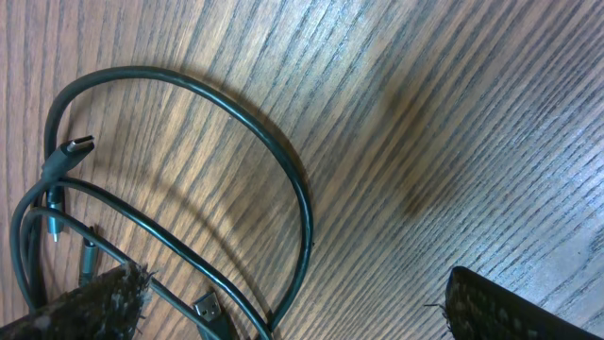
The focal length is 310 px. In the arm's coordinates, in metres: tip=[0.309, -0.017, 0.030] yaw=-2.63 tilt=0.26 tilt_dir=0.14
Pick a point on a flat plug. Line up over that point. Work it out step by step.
Flat plug: pixel (209, 309)
Spot straight below the gripper: (322, 219)
Error right in the picture ≈ -0.058 m
Error up in the picture ≈ -0.061 m
Picture right, in the arm's axes = (cos(yaw), sin(yaw)) = (cos(-2.63), sin(-2.63)) = (-0.872, -0.490)
Picture up, in the arm's axes = (-sin(yaw), cos(yaw)) = (0.490, -0.872)
Move = error right · picture right + error up · picture up = -0.058 · (-0.872, -0.490) + (-0.061) · (0.490, -0.872) = (0.021, 0.082) m
Goal = tip + move = (0.309, -0.017) + (0.021, 0.082) = (0.330, 0.065) m
Distance to move = √(0.021² + 0.082²) = 0.085 m
Lined up before moving (within 0.02 m)? 0.085 ≥ 0.02, so no
